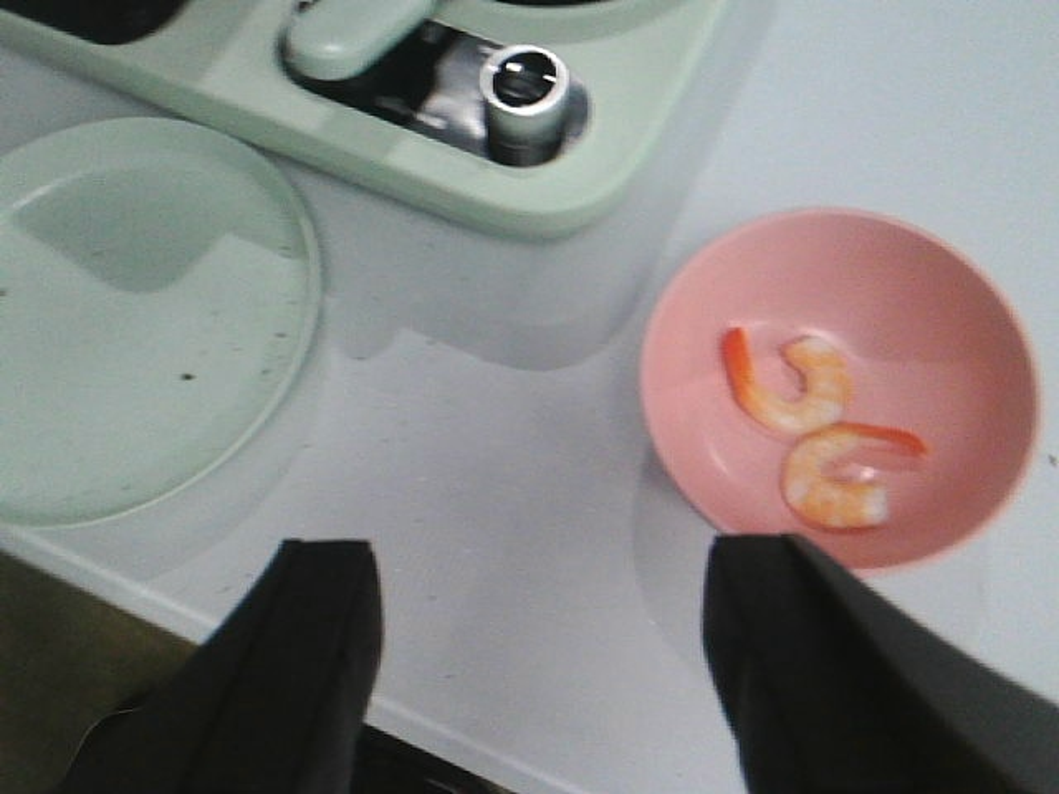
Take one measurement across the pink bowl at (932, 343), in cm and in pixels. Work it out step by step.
Actual size ≈ 13.2 cm
Edges: (647, 331), (1033, 437)
Size in pixels = √((1033 - 647)² + (437 - 331)²) = 400 px
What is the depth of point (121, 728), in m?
0.077
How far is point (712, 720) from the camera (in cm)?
30.0
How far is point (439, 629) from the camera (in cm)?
31.3
